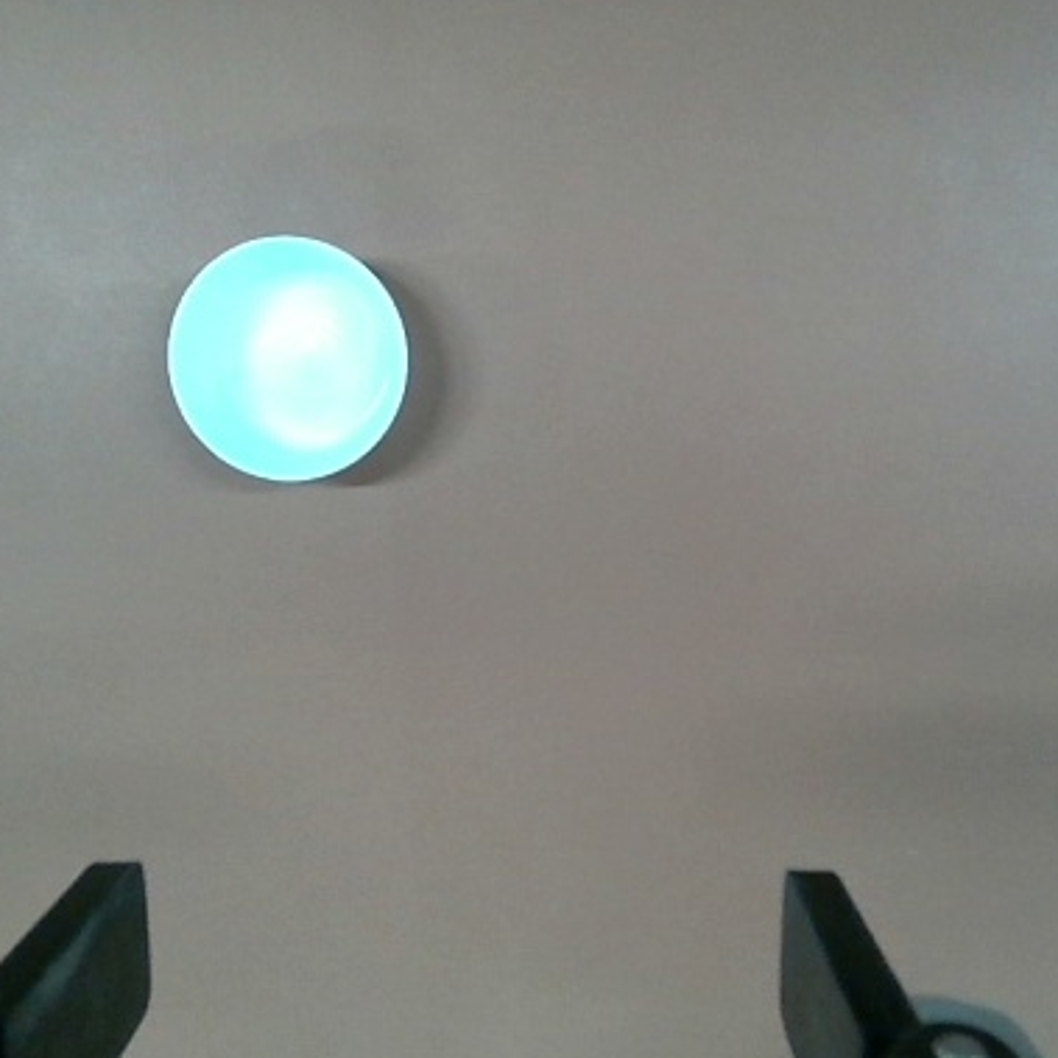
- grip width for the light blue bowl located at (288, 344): 11.9 cm
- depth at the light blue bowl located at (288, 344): 56.2 cm
